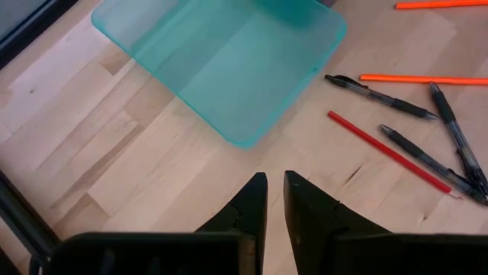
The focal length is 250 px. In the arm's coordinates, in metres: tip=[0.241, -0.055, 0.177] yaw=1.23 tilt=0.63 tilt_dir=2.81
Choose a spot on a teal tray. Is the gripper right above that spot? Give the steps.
Teal tray: pixel (221, 62)
Spot straight below the gripper: (256, 201)
Offset right in the image ~ -0.046 m
Offset up in the image ~ 0.187 m
Image right, in the arm's axes = (cos(yaw), sin(yaw)) = (cos(1.23), sin(1.23)) = (0.334, 0.942)
Image up, in the arm's axes = (-sin(yaw), cos(yaw)) = (-0.942, 0.334)
Move = offset right * image right + offset up * image up = -0.046 * (0.334, 0.942) + 0.187 * (-0.942, 0.334) = (-0.192, 0.019) m
Goal = tip + move = (0.241, -0.055) + (-0.192, 0.019) = (0.049, -0.036) m
Distance to move = sqrt((-0.192)**2 + 0.019**2) = 0.193 m
Lined up (within 0.02 m)? 0.193 >= 0.02, so no
